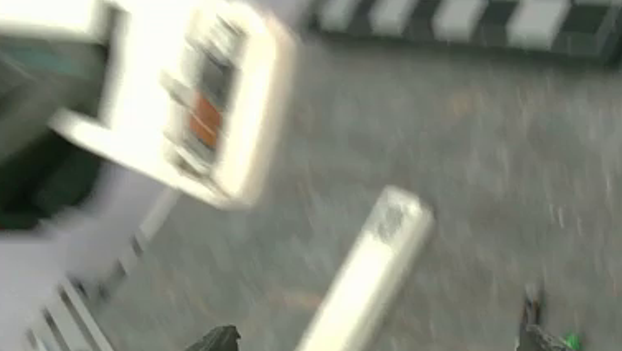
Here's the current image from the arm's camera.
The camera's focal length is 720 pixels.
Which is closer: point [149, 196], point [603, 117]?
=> point [603, 117]
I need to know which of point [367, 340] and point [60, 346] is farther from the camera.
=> point [60, 346]
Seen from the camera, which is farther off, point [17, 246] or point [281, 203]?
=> point [17, 246]
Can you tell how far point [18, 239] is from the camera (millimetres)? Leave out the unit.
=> 753
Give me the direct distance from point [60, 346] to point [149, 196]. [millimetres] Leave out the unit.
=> 179
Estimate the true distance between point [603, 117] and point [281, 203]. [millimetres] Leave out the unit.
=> 274
